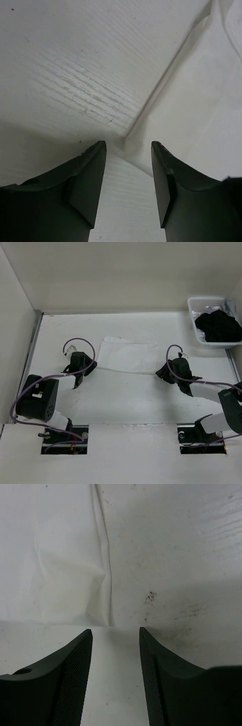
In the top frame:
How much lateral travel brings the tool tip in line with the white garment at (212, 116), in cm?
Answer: I'd say 10.0 cm to the right.
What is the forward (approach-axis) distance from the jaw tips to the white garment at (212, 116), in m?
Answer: Estimated 0.074 m.
